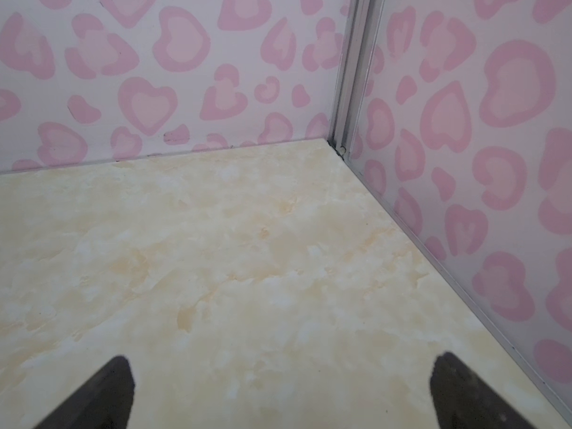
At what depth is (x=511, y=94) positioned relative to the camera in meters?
0.291

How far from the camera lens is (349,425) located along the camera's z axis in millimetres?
217

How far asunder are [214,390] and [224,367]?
15mm

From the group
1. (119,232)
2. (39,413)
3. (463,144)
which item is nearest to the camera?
(39,413)

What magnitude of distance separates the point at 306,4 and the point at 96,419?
45.8 cm

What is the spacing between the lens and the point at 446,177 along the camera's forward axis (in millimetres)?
373

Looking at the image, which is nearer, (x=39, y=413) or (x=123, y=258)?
(x=39, y=413)

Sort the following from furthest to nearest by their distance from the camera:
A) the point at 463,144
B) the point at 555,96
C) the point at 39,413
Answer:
the point at 463,144
the point at 555,96
the point at 39,413

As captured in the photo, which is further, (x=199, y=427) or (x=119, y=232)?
(x=119, y=232)

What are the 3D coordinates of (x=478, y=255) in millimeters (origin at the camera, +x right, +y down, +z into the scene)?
(207, 40, 350)

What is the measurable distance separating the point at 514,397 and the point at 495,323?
4.58 inches

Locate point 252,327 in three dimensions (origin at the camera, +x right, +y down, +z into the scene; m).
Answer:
(-0.027, 0.084, 0.260)

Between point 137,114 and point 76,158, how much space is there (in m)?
0.101

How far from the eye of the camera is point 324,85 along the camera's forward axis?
19.21 inches

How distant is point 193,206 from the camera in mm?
358

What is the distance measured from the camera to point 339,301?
0.937ft

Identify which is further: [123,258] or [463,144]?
[463,144]

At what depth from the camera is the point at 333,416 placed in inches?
8.66

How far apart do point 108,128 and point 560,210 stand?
0.503m

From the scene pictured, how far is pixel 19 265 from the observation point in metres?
0.281

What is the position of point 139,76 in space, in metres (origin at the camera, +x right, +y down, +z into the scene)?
(-0.188, -0.166, 0.391)

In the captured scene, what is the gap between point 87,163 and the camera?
0.414 m

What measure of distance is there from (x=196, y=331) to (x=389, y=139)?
348 mm
